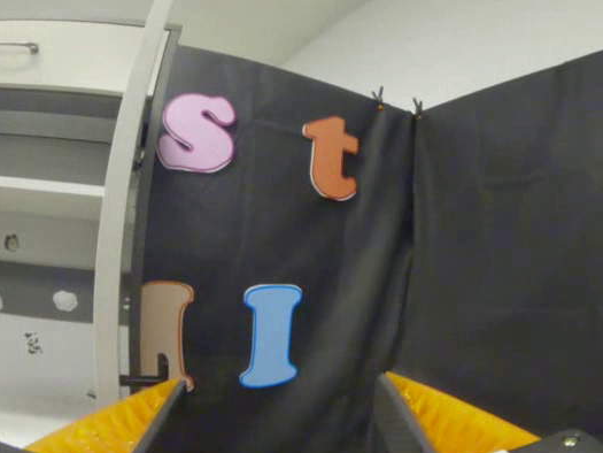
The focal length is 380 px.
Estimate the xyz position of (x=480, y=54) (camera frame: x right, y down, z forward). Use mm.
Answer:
(647, -686, 1065)

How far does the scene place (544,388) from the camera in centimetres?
60.3

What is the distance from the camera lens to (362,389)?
3.007 ft

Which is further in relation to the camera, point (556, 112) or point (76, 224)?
point (556, 112)

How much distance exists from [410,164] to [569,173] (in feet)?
1.717

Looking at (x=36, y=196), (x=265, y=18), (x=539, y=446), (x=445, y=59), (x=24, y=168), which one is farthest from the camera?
(x=265, y=18)

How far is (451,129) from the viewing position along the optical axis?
1.044 metres

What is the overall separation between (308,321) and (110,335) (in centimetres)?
76.0

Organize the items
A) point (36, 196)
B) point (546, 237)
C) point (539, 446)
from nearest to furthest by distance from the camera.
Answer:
point (539, 446), point (36, 196), point (546, 237)

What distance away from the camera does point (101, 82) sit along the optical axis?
1.414 feet

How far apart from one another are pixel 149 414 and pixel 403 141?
119.0cm

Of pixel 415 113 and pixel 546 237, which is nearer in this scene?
pixel 546 237

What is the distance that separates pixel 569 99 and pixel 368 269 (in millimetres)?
769

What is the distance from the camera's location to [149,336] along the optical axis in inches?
29.03

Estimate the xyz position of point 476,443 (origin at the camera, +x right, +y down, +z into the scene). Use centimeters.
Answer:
(5.5, 7.4, 8.5)

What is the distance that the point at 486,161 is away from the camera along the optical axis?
0.914m

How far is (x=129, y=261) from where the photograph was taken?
1.357ft

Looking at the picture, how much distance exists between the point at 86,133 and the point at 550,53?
126.0 cm

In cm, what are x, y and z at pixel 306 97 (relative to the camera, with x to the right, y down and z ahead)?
(1.9, -44.7, 106.1)

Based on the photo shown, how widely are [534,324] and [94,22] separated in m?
1.088

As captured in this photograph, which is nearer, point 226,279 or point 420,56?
point 226,279

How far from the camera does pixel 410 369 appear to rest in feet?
2.991

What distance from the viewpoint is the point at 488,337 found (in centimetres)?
76.8
